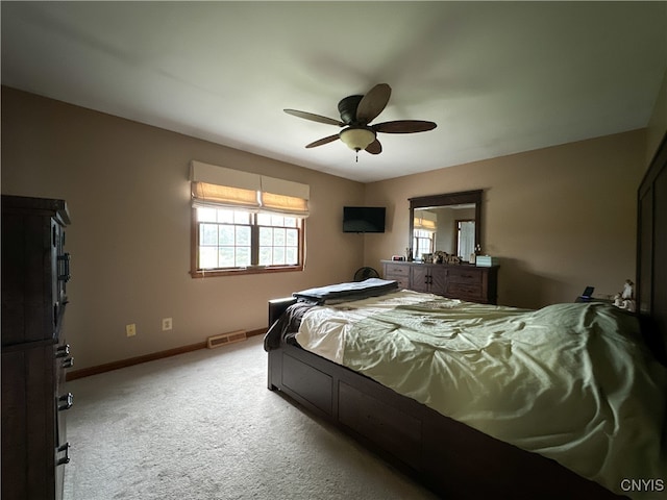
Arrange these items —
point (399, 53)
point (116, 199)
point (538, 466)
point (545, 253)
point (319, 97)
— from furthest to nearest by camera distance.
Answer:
point (545, 253) > point (116, 199) > point (319, 97) > point (399, 53) > point (538, 466)

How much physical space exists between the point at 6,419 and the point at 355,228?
432 cm

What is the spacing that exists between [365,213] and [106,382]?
13.1 feet

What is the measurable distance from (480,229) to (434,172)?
1.19 meters

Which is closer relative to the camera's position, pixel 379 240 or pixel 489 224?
pixel 489 224

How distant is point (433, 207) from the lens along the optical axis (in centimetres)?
437

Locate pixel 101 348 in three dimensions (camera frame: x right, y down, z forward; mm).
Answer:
(-2238, 951, 2631)

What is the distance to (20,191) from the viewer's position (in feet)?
7.39

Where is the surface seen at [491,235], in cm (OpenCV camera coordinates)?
(222, -20, 383)

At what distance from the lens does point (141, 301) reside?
2869mm

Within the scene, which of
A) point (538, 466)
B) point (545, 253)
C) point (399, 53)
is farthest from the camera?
point (545, 253)

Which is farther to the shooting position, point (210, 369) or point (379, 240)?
point (379, 240)

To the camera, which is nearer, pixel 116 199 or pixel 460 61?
pixel 460 61

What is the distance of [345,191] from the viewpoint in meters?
4.99

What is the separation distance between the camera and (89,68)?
6.41ft

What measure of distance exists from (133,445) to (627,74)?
414 cm

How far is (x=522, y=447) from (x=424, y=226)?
374cm

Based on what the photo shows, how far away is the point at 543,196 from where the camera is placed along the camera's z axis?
3.38 meters

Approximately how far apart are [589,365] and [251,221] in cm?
357

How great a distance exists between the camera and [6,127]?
2201 millimetres

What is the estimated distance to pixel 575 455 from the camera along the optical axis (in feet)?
3.07

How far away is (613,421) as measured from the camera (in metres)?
0.92

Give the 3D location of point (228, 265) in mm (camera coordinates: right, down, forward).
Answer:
(-1381, 199, 3594)
